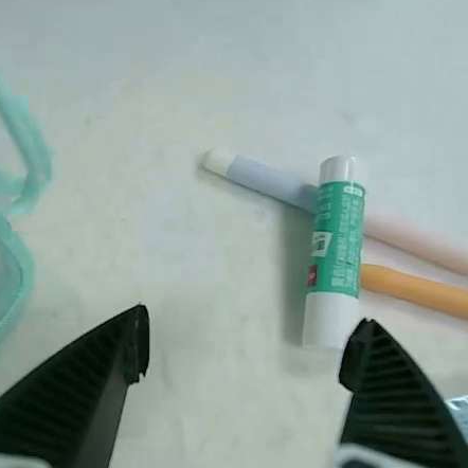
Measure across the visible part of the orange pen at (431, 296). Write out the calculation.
Actual size ~ 1.1 cm
Endpoints: (429, 307), (436, 281)
Size in pixels = sqrt((436 - 429)**2 + (307 - 281)**2) = 27 px
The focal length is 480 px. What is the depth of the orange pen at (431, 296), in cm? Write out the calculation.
Distance = focal length * actual size / size in pixels = 480 * 1.1 / 27 = 19.6 cm
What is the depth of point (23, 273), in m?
0.220
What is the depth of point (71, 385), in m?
0.101
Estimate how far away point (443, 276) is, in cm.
21.7
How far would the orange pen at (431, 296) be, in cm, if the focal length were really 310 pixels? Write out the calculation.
Distance = focal length * actual size / size in pixels = 310 * 1.1 / 27 = 12.6 cm
